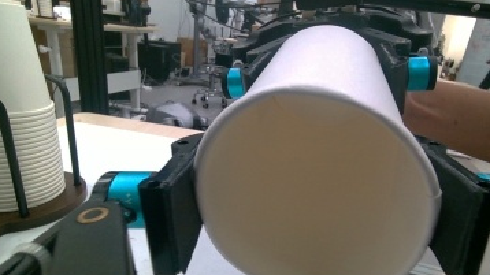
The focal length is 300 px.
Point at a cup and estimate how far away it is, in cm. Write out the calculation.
Pixel: (316, 192)
Edges: (206, 228), (405, 127)
Size in the image = √((405 - 206)² + (228 - 127)²) = 223 px
Actual size ≈ 6.3 cm
Depth = focal length × actual size / size in the image = 300 × 6.3 / 223 = 8.5 cm
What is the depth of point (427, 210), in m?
0.076
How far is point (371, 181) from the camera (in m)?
0.080
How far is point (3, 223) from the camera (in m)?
0.265
